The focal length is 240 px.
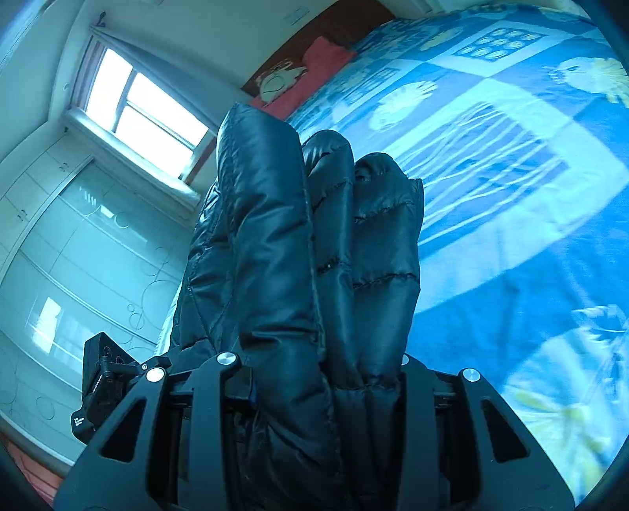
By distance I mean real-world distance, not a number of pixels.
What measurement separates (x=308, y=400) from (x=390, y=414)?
2.8 centimetres

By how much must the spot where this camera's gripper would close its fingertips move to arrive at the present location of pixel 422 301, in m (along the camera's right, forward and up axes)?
(0.070, 0.016, 0.005)

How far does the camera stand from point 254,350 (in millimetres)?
83

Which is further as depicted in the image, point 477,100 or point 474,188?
point 477,100

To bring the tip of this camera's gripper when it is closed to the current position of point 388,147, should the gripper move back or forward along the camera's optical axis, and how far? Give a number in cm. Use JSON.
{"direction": "forward", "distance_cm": 14.0}

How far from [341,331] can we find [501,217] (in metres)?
0.13

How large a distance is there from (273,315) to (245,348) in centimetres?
1.8

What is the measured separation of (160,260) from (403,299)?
2.51m

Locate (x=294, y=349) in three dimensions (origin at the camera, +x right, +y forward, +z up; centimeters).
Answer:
(-0.7, 8.0, -3.3)

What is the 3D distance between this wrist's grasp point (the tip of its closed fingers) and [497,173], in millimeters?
168

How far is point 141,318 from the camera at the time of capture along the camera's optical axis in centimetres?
167.4

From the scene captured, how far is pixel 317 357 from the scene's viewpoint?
8.0 cm

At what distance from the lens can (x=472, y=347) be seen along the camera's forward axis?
4.06 inches

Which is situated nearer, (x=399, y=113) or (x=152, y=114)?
(x=399, y=113)

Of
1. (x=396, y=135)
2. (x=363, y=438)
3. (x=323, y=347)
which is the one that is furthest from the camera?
(x=396, y=135)

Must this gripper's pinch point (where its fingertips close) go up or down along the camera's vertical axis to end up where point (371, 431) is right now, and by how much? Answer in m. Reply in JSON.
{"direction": "down", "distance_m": 0.020}

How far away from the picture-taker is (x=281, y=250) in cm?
9.5

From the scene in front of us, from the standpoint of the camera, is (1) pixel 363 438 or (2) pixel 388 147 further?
(2) pixel 388 147

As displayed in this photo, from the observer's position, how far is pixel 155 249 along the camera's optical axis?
2.06 metres

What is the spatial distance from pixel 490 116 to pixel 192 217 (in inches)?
104.23

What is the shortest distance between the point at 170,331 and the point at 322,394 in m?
0.70

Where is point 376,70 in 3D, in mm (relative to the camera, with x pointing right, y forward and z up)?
(172, 508, 505)

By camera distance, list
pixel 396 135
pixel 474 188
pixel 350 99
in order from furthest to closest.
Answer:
1. pixel 350 99
2. pixel 396 135
3. pixel 474 188

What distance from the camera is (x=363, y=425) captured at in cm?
6.4

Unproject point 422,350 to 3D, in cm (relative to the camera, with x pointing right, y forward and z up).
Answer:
(6.4, 12.6, -5.8)

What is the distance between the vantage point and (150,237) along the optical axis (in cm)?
206.2

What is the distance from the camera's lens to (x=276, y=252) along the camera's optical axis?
94mm
